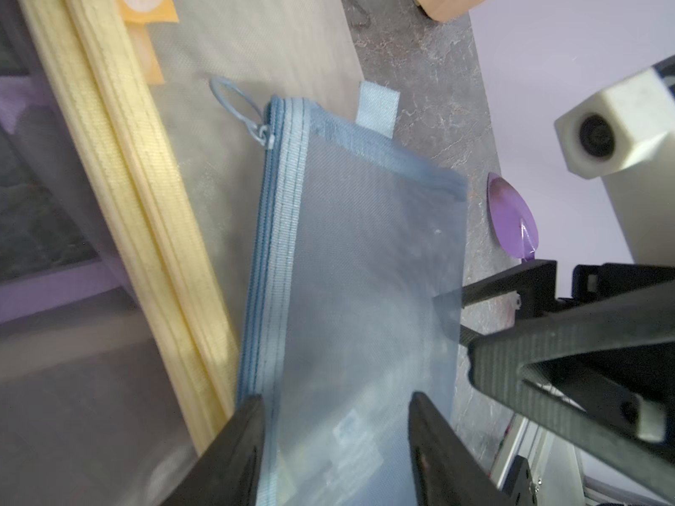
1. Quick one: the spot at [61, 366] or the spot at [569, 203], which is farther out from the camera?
The spot at [569, 203]
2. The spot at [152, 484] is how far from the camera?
Approx. 10.8 centimetres
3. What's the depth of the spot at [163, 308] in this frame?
Approx. 8.6 centimetres
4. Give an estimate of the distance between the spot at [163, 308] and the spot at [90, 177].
Approx. 4.1 centimetres
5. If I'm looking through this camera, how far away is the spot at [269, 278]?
Approx. 9.6 centimetres
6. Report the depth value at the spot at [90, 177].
Approx. 7.9 centimetres
